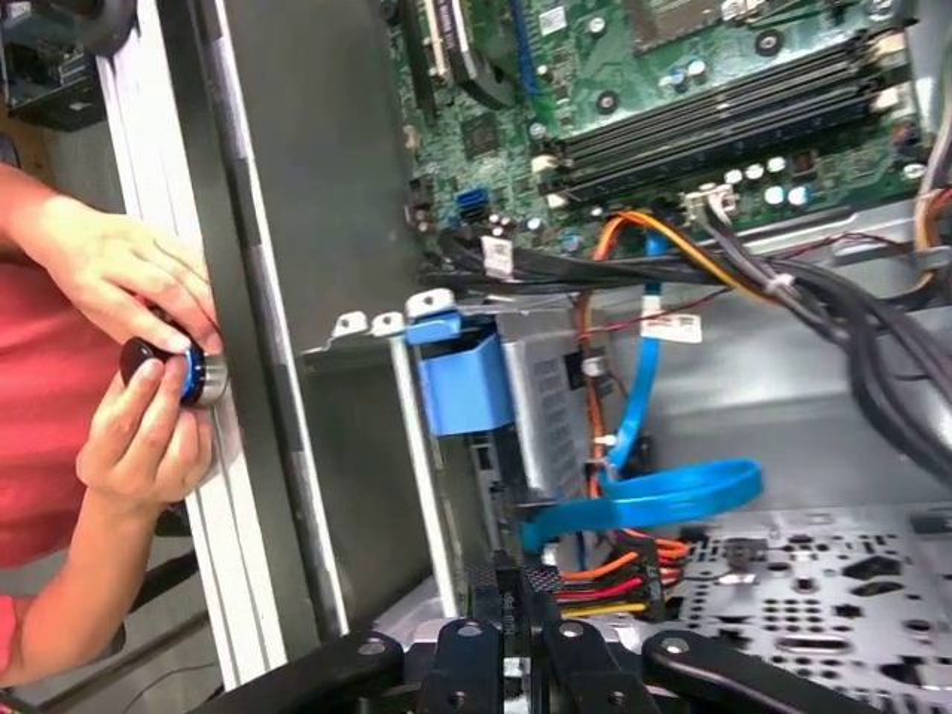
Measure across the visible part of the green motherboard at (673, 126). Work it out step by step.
Real size ≈ 25.2 cm
Edges: (405, 126), (917, 126)
Apparent size = 917 − 405 = 512 px
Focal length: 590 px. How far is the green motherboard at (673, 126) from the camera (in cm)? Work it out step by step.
Depth = focal length × real size / apparent size = 590 × 25.2 / 512 = 29.0 cm
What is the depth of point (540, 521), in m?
0.198
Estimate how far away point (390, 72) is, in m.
0.355
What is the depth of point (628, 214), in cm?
26.9
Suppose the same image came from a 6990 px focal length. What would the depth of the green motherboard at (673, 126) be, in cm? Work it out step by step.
Depth = focal length × real size / apparent size = 6990 × 25.2 / 512 = 344.0 cm
